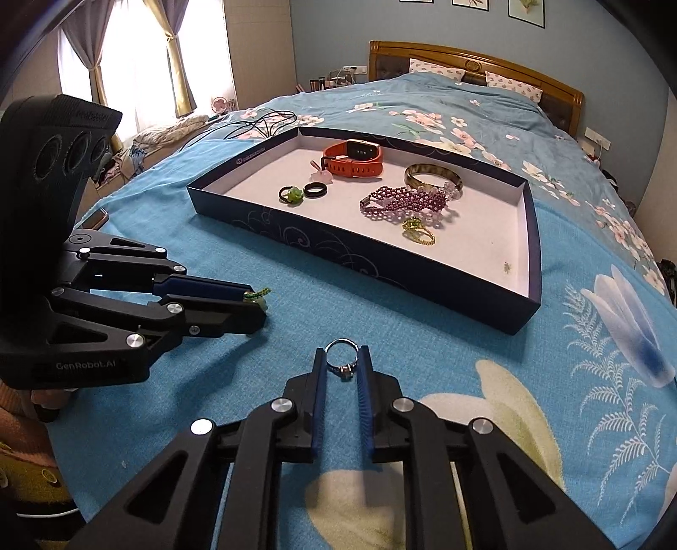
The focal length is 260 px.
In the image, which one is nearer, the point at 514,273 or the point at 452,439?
the point at 452,439

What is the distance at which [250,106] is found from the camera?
1920 mm

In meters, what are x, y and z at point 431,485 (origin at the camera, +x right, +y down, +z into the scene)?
(0.021, 0.045, 0.046)

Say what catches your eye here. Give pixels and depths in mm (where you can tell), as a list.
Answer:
- tray (360,254): 153 mm
- bead ring (259,295)
- silver ring (343,358)

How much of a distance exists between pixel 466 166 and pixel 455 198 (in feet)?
0.174

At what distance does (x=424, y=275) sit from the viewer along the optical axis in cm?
13.8

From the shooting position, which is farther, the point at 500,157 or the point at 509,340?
the point at 500,157

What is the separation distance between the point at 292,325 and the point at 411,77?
2.020 meters

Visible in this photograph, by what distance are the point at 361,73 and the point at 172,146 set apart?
1.781 meters

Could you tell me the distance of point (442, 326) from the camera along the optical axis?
0.456ft

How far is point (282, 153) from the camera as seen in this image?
0.301 meters

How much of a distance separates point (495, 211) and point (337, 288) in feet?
0.586

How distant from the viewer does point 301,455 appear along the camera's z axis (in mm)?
65

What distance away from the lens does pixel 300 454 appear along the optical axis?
0.211 ft

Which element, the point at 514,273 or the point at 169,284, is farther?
the point at 514,273

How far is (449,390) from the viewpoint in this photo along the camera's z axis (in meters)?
0.116

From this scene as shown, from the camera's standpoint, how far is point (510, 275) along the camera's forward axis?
16.0cm

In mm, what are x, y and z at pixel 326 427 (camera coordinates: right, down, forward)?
(-6, 62, 109)
